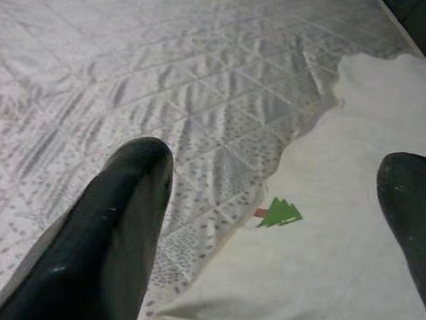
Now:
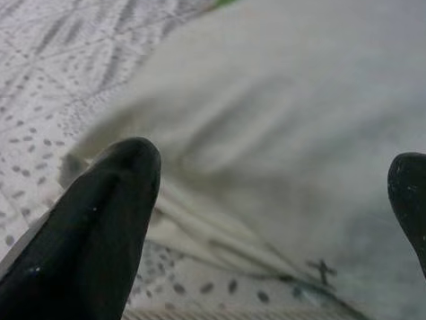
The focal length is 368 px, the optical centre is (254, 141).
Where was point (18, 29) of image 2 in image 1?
[101, 156]
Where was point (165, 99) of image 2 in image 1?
[236, 304]
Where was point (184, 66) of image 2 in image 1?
[250, 281]
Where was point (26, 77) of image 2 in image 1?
hidden
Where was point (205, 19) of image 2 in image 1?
[263, 235]
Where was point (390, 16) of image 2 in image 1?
[389, 276]
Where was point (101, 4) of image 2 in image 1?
[163, 128]
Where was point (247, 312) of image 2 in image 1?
out of view
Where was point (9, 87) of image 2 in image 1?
hidden
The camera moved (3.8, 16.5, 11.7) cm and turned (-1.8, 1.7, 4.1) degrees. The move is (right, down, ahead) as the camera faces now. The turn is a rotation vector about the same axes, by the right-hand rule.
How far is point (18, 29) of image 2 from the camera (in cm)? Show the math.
In image 1: (101, 156)
Lens distortion: small
Corrected for the turn = (101, 156) rotated by (1.8, -1.7, -4.1) degrees = (89, 156)
Disparity in y = 156 − 29 = 127 px
Pixels from centre = 156 − 141 = 15 px
Depth = (focal length × move down − pixels from centre × move ahead) / disparity = (368 × 16.5 − 15 × 11.7) / 127 = (6072 − 175.5) / 127 = 5896.5 / 127 = 46.4 cm
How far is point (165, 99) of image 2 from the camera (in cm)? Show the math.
In image 1: (236, 304)
Lens distortion: small
Corrected for the turn = (236, 304) rotated by (1.8, -1.7, -4.1) degrees = (237, 292)
Disparity in y = 292 − 99 = 193 px
Pixels from centre = 292 − 141 = 151 px
Depth = (focal length × move down − pixels from centre × move ahead) / disparity = (368 × 16.5 − 151 × 11.7) / 193 = (6072 − 1766.7) / 193 = 4305.3 / 193 = 22.3 cm
